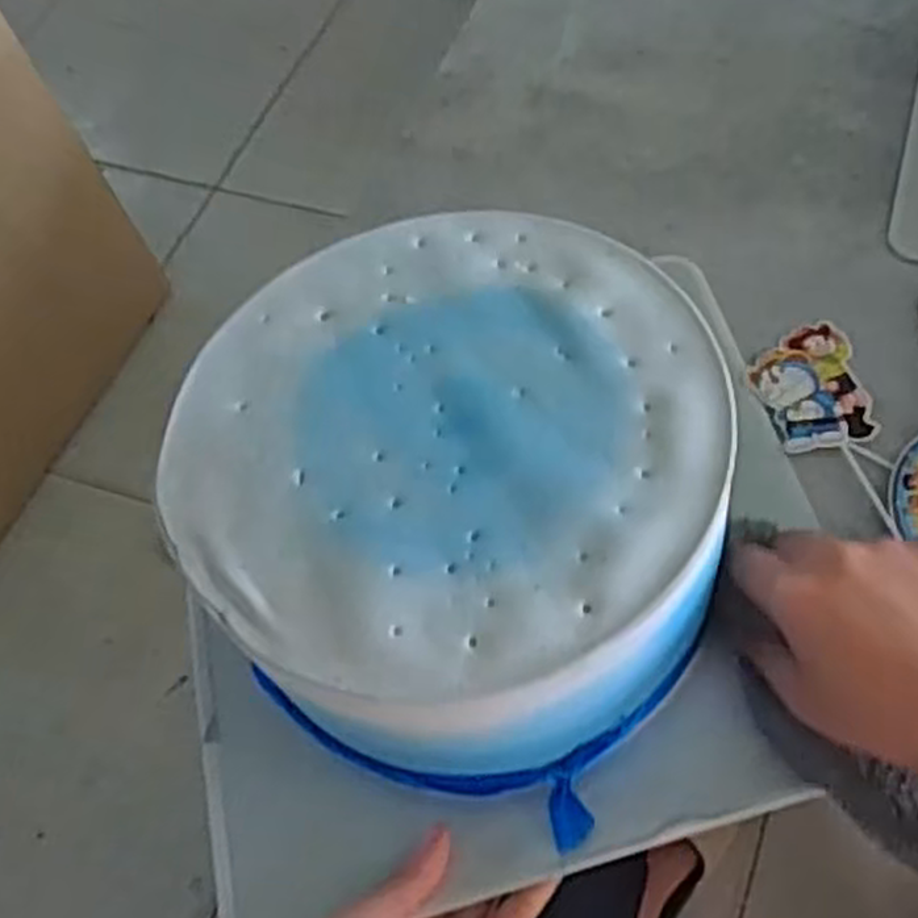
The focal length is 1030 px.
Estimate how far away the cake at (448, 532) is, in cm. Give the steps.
Opposite edges: (561, 220), (561, 852)
Actual size ~ 24.4 cm
Size in pixels = 852 - 220 = 632 px
Distance = focal length * actual size / size in pixels = 1030 * 24.4 / 632 = 39.8 cm
